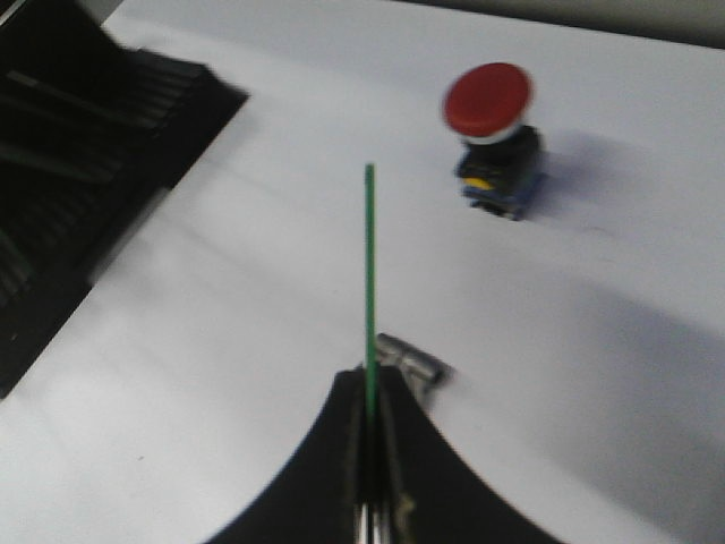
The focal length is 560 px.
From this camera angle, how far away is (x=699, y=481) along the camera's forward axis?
213mm

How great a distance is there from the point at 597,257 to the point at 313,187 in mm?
178

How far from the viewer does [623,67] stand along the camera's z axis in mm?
315

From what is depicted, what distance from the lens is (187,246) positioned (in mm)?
382

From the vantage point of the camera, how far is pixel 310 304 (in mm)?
321

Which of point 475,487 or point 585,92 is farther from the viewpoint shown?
point 585,92

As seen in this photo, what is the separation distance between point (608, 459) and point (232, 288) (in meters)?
0.226

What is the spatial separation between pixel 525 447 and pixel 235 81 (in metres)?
0.351

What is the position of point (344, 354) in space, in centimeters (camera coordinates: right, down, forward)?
(-0.8, 5.1, 29.7)

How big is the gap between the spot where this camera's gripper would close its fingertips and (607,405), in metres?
0.162

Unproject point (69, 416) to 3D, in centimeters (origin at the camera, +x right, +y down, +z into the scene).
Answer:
(-18.0, 9.8, 35.0)

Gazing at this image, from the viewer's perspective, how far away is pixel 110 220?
39.9cm

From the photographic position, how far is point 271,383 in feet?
1.002

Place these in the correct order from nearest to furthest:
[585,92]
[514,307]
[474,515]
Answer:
[474,515]
[514,307]
[585,92]

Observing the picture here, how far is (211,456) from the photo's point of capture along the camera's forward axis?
0.299 metres

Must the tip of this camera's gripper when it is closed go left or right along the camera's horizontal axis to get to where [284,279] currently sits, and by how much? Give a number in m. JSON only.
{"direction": "left", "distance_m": 0.048}

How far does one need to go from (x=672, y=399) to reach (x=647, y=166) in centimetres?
11.7

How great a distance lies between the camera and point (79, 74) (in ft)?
1.597

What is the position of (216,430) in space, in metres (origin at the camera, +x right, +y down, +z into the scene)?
(-0.077, 0.093, 0.305)

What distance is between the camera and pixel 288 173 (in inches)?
14.87

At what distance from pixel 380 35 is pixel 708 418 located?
0.317 m

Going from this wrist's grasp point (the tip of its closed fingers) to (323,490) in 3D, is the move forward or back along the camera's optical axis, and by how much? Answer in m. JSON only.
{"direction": "back", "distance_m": 0.044}

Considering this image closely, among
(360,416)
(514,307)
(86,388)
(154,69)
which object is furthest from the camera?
(154,69)

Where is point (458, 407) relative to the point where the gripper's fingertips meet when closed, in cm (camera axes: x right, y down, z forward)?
(4.3, 3.7, 14.4)

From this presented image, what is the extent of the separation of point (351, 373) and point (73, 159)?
397mm

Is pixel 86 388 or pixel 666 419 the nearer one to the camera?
pixel 666 419
